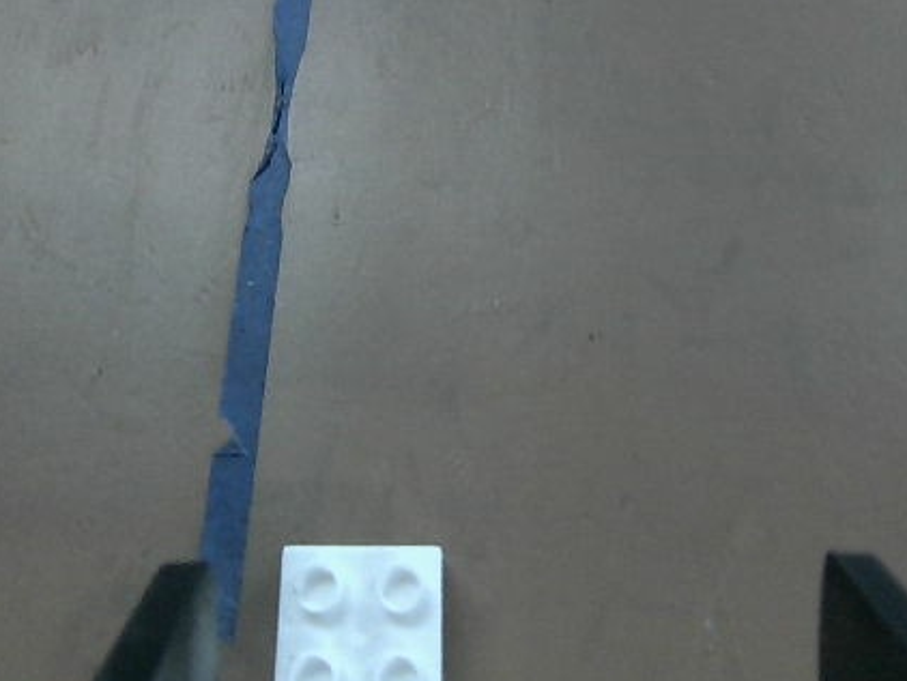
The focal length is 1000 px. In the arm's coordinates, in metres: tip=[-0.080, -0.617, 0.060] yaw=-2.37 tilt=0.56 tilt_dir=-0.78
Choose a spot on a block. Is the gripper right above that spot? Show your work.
Block: at (360, 621)
Going straight down, the gripper lands at: (501, 614)
Offset right in the image ≈ -0.029 m
Offset up in the image ≈ -0.003 m
Image right, in the arm's axes = (cos(yaw), sin(yaw)) = (cos(-2.37), sin(-2.37)) = (-0.717, -0.697)
Image up, in the arm's axes = (-sin(yaw), cos(yaw)) = (0.697, -0.717)
Move = offset right × image right + offset up × image up = -0.029 × (-0.717, -0.697) + (-0.003) × (0.697, -0.717) = (0.019, 0.022) m
New position = tip + move = (-0.080, -0.617) + (0.019, 0.022) = (-0.061, -0.595) m
Distance to move = √(0.019² + 0.022²) = 0.029 m
Lined up (within 0.02 m)? 0.029 ≥ 0.02, so no
